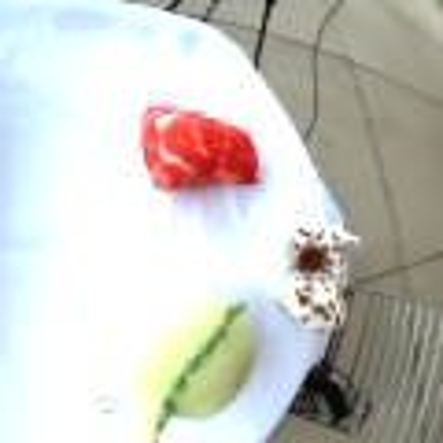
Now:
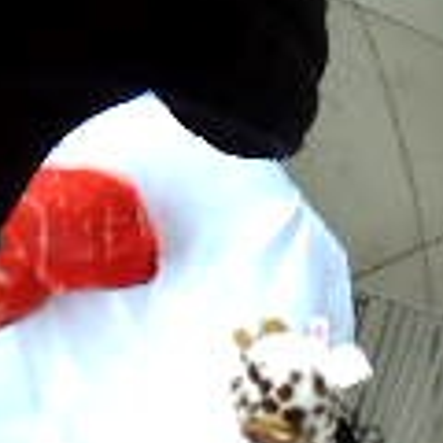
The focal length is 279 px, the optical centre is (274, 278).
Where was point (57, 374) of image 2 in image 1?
[198, 225]
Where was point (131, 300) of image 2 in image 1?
[239, 200]
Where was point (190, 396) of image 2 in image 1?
[261, 251]
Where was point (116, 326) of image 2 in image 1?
[231, 209]
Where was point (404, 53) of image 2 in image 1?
[389, 104]
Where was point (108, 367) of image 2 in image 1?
[225, 227]
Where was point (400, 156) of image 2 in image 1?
[383, 191]
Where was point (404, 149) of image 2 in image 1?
[386, 185]
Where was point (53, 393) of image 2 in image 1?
[194, 234]
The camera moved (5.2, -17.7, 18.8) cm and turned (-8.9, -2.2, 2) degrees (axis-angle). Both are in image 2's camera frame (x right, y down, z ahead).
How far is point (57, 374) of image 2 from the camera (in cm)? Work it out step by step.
Match in image 1: (198, 225)
Lens distortion: too large to triangulate
Depth ~ 14.2 cm
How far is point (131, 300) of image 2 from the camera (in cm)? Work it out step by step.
Match in image 1: (239, 200)
Lens distortion: too large to triangulate
Depth ~ 16.6 cm
